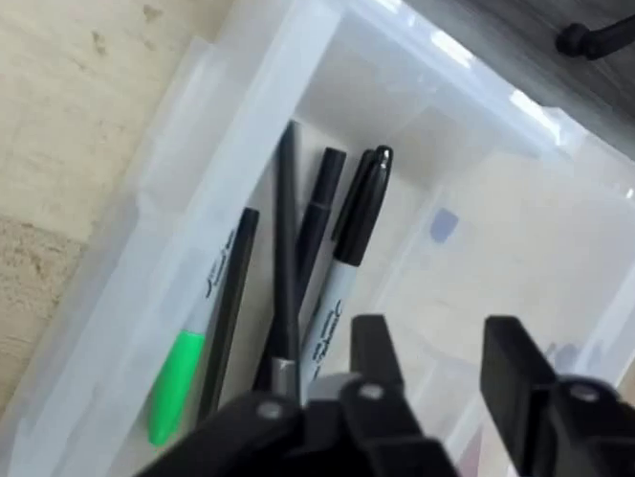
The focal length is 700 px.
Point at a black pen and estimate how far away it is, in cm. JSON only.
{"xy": [362, 205], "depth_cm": 29.4}
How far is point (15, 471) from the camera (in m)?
0.22
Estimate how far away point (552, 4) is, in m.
1.38
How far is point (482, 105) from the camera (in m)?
0.24
